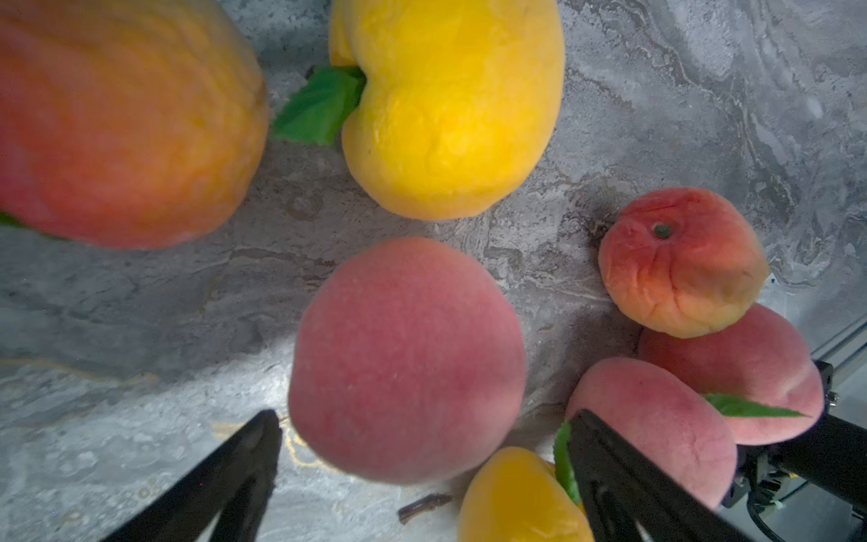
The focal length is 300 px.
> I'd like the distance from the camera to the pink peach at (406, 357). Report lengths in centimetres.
7.7 cm
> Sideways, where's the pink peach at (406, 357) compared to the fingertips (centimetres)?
left 0.5 cm
